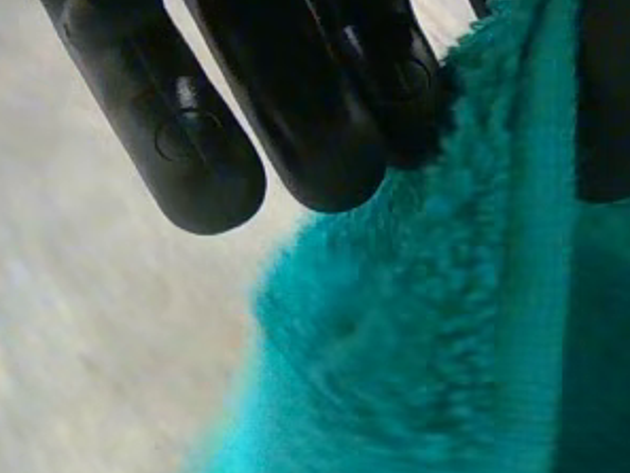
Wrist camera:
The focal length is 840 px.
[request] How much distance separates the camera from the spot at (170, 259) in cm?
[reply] 73.9
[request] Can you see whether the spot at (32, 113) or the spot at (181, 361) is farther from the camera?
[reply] spot at (32, 113)
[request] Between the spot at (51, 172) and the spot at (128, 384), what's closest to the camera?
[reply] spot at (128, 384)
